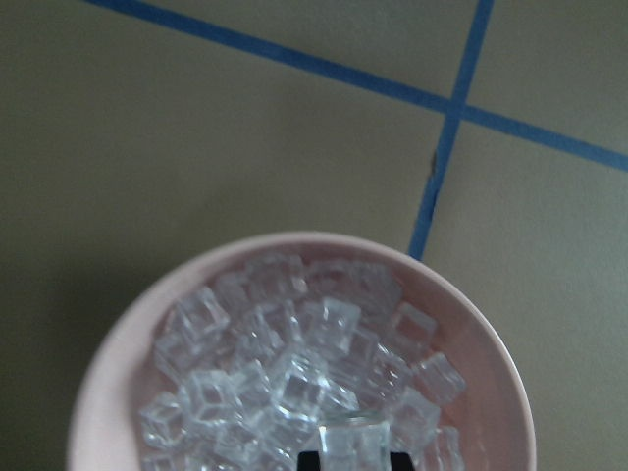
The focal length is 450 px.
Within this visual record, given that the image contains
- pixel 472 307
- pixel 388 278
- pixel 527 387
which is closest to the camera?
pixel 472 307

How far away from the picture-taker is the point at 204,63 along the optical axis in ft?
0.923

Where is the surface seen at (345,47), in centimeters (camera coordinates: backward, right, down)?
(-28.6, 1.9, -11.8)

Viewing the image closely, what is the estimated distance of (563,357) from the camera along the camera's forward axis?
30.5 centimetres

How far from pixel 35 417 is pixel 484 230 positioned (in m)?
0.310

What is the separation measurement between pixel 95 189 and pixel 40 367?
11.6 centimetres

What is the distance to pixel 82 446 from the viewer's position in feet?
0.638

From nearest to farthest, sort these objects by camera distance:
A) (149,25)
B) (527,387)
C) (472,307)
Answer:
(472,307)
(149,25)
(527,387)

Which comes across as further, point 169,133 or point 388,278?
point 169,133

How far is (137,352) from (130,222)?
0.302 feet

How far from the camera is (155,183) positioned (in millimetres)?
283

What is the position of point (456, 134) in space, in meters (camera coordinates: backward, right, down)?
(-0.293, 0.091, -0.064)

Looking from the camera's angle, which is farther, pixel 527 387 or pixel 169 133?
pixel 527 387

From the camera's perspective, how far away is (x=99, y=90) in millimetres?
278

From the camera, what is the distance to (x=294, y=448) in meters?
0.223

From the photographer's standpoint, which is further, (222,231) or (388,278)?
(222,231)

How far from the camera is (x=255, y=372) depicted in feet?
0.758

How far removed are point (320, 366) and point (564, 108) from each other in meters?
0.230

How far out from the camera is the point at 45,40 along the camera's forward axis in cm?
27.5

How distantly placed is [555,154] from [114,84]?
28.5cm

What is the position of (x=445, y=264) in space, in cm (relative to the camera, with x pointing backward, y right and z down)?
(-29.6, 8.5, 2.0)

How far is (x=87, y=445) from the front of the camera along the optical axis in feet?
0.650

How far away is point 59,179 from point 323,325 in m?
0.187
